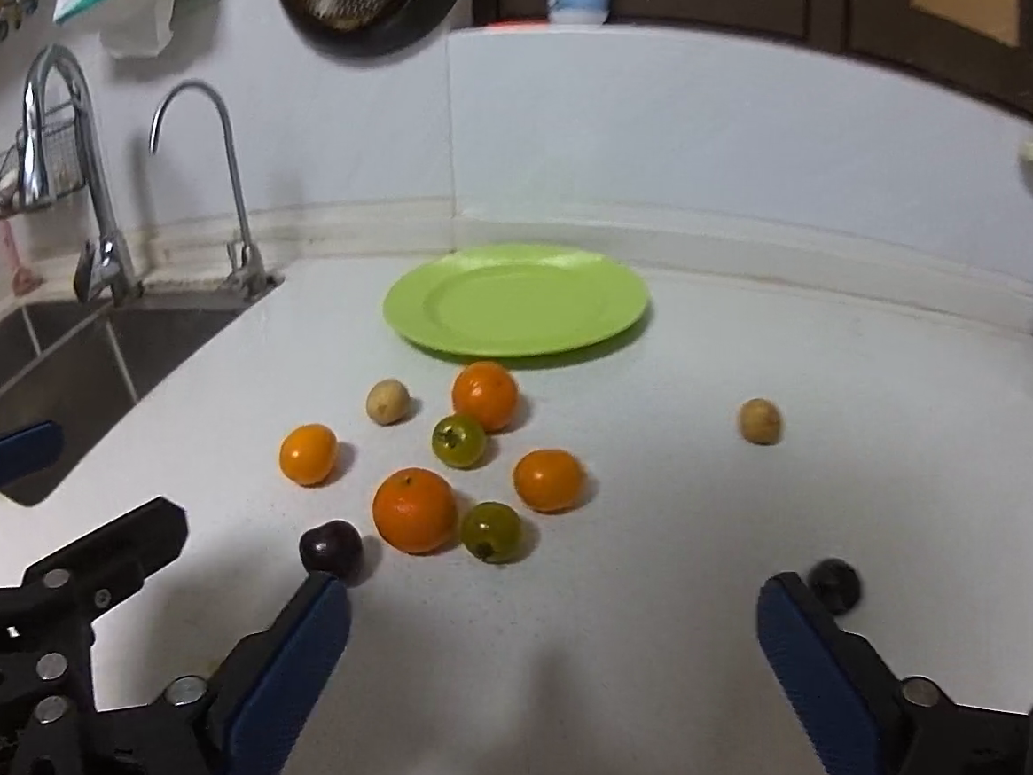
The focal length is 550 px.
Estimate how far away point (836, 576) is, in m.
0.21
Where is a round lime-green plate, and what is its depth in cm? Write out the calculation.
Position in the image: (489, 299)
Endpoints: (385, 301), (648, 301)
Apparent size = 648 - 385 = 263 px
Physical size: about 21.8 cm
Distance = focal length * physical size / apparent size = 550 * 21.8 / 263 = 45.6 cm
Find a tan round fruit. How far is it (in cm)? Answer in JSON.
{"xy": [759, 419], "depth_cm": 30.4}
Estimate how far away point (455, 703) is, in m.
0.19
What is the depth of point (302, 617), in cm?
8.8
